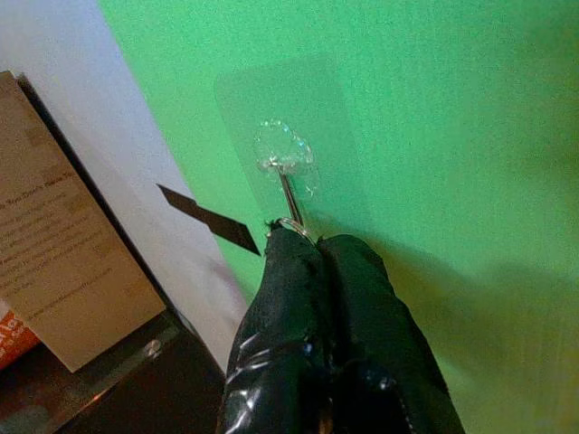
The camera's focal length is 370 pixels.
Question: Depth estimate for the point at (x=506, y=254), please. Reply in plain English.
Answer: The depth is 0.075 m.

Question: What's the camera depth reading for the point at (x=512, y=240)? Reply in plain English.
Answer: 0.073 m.

Question: Quick one: depth of the point at (x=224, y=97)? Reply in plain English.
Answer: About 0.117 m from the camera.

Question: Find which of the point at (x=82, y=228) and the point at (x=19, y=344) lies farther from the camera. Reply in plain English.
Answer: I'd go with the point at (x=19, y=344).

Question: Find the distance between the point at (x=501, y=128) and the camera. Reply in plain English.
Answer: I'd say 0.063 m.

Question: Depth to the point at (x=388, y=38), please. Reply in plain English.
Answer: I'd say 0.067 m.

Question: What is the distance between the point at (x=506, y=254) and the point at (x=224, y=97), measured point to point? Reply in plain English.
Answer: roughly 0.090 m

Question: What is the true 3D distance from the point at (x=501, y=128) to the point at (x=388, y=38)? Reply in plain English.
Answer: About 0.026 m apart.

